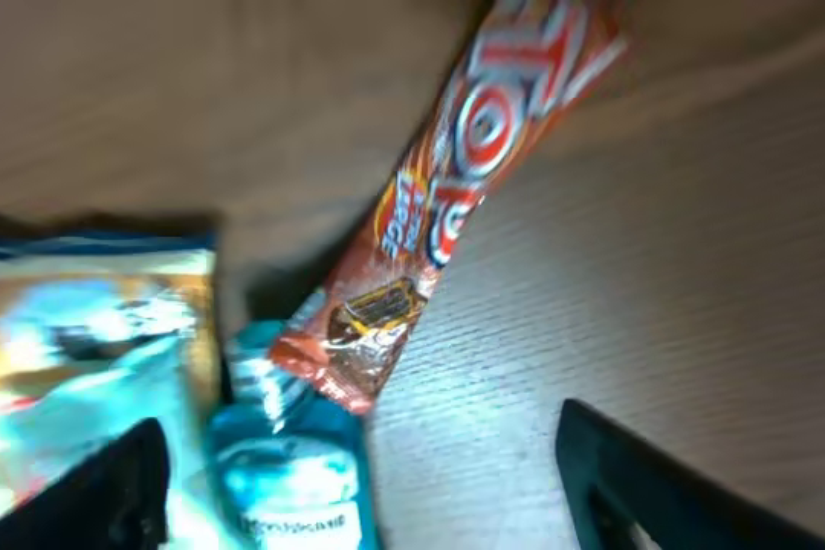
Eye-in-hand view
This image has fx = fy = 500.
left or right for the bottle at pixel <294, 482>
left

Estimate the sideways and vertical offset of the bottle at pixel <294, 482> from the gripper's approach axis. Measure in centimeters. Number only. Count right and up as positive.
-2.3, -9.6

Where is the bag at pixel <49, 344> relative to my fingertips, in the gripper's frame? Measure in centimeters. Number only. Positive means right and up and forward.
-11.9, -3.5, 9.3

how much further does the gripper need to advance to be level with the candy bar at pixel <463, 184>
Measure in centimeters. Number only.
10.2

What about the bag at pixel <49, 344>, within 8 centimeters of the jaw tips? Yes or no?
no

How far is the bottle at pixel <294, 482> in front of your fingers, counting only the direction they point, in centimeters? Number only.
8.2

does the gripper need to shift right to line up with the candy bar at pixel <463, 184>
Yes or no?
yes

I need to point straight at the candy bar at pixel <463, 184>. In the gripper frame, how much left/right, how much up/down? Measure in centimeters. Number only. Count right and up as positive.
4.0, 2.7

